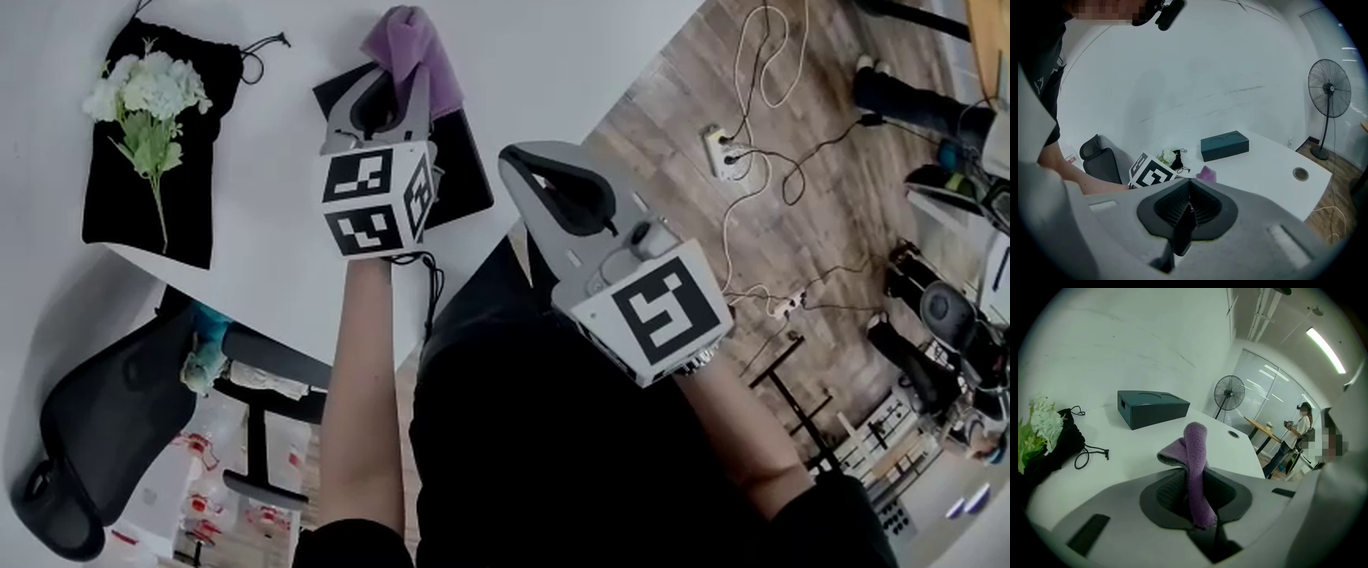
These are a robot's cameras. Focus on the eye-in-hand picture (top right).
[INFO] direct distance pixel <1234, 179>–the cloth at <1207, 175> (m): 0.114
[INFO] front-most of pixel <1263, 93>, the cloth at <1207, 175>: cloth at <1207, 175>
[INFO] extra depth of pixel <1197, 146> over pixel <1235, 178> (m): 0.327
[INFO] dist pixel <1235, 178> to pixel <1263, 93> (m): 0.708
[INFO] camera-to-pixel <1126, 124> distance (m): 0.509
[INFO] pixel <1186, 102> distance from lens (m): 0.498
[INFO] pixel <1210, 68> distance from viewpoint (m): 0.436
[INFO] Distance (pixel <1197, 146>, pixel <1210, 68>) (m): 0.541
